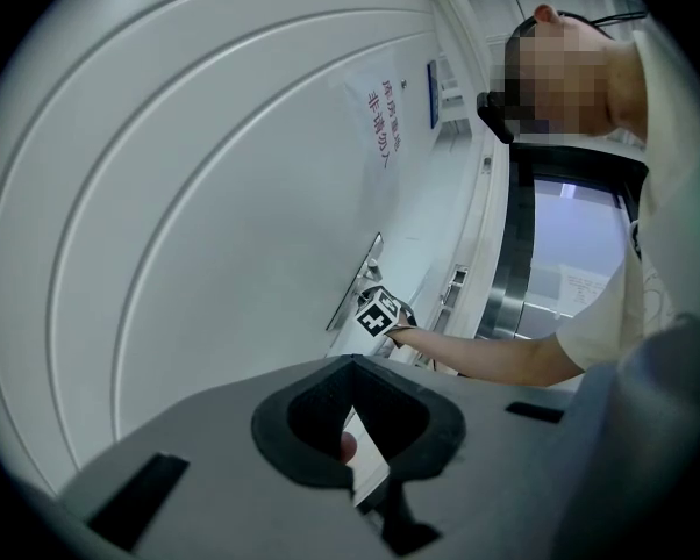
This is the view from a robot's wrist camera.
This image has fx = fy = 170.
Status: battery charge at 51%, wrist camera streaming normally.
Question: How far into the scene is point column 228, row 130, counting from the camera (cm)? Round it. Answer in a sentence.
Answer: In this image, the depth of point column 228, row 130 is roughly 12 cm.

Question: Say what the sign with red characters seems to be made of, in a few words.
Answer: Paper, possibly laminated.

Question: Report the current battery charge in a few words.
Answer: 51%

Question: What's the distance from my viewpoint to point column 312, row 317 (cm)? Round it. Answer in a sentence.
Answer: The estimated depth of point column 312, row 317 from the camera is 41 cm.

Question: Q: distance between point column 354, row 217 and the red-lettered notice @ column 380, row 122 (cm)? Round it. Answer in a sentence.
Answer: From point column 354, row 217 to the red-lettered notice @ column 380, row 122 it is 23 cm.

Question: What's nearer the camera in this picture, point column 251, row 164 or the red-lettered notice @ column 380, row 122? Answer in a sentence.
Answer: Looking at point column 251, row 164 and the red-lettered notice @ column 380, row 122, what sits nearer the lens is point column 251, row 164.

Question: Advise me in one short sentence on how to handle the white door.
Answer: Grip its handle firmly and move it slowly, keeping fingers clear of the door's edge.

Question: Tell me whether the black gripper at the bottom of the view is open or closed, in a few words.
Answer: It looks partly open.

